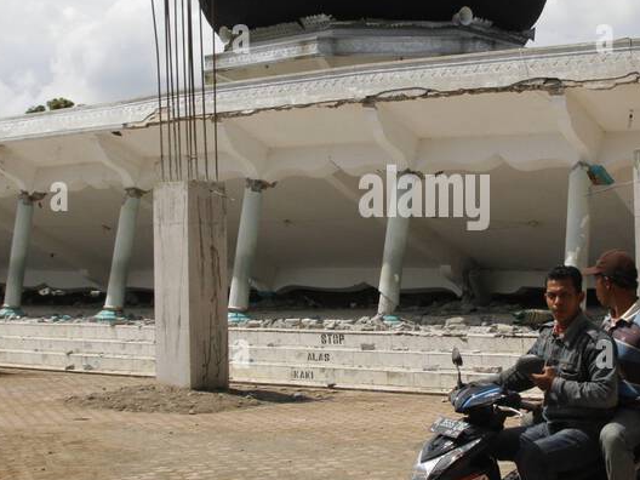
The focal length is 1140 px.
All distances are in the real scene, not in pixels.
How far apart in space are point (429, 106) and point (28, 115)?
8.26 m

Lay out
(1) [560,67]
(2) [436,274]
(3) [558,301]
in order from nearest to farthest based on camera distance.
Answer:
1. (3) [558,301]
2. (1) [560,67]
3. (2) [436,274]

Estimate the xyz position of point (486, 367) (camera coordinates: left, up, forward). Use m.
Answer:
(-1.78, -1.36, 11.98)

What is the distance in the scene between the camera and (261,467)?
26.6 feet

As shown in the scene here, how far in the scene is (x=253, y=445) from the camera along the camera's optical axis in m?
9.14

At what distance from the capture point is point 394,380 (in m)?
12.7

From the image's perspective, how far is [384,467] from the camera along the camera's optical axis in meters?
7.93

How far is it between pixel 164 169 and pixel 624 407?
1368 cm

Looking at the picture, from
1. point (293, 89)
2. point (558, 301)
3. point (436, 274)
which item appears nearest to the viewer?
point (558, 301)

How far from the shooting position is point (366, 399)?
39.8ft

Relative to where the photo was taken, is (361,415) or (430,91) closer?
(361,415)

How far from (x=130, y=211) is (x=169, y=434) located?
9.99m

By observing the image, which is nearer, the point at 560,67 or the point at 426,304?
the point at 560,67

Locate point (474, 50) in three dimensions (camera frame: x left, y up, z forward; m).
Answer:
(-2.60, 3.19, 18.99)

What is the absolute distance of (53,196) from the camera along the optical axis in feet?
69.6

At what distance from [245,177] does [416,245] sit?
3.00m

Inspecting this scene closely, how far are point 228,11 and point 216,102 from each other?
4940mm

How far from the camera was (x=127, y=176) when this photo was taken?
1937 cm

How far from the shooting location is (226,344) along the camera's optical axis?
1261cm

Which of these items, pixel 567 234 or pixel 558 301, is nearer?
pixel 558 301

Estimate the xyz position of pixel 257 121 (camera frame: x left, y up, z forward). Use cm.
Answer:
(89, 171, 1661)

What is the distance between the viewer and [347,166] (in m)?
16.5

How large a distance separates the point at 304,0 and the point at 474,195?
5329 millimetres
